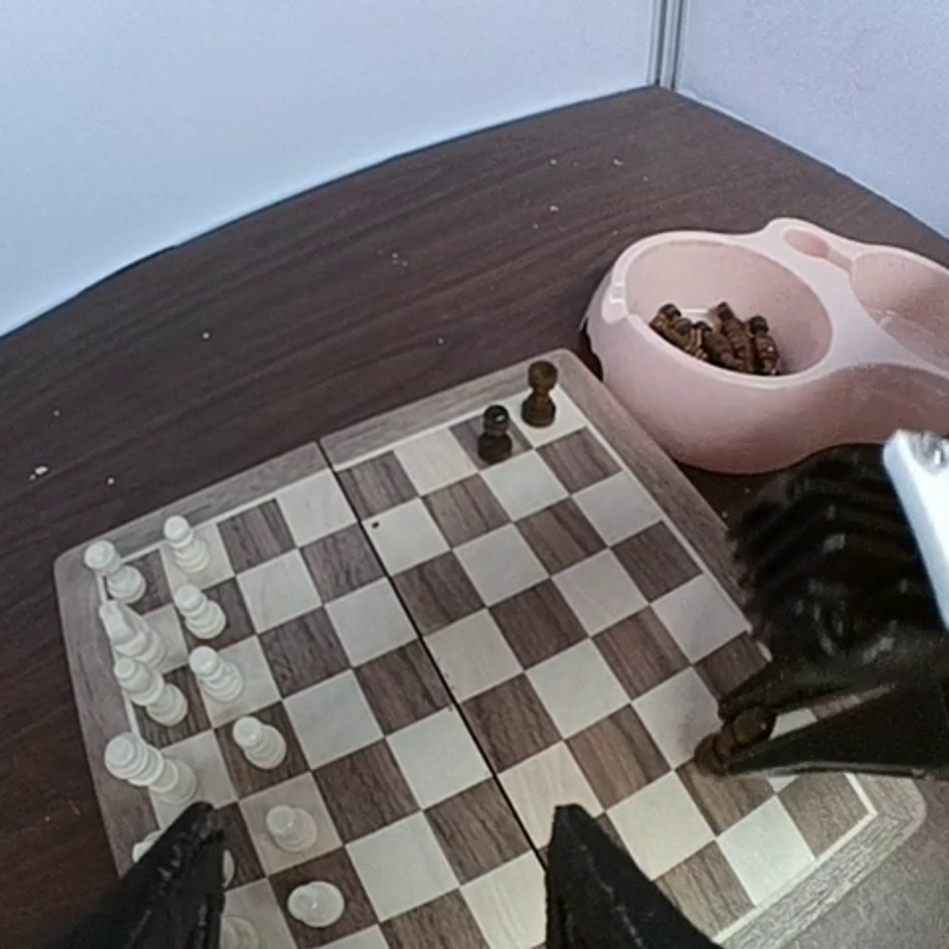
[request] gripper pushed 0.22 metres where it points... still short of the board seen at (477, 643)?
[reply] No
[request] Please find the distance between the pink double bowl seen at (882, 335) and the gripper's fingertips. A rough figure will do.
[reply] Approximately 0.37 metres
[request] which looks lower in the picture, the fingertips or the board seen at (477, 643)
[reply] The fingertips
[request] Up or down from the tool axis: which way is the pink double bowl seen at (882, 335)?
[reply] Up
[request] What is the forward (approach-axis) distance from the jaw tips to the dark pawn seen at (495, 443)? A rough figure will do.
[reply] Approximately 0.21 metres
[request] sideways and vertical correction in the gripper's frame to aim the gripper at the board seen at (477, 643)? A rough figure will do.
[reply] Right: 0.04 metres, down: 0.07 metres
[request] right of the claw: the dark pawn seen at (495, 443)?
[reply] Yes
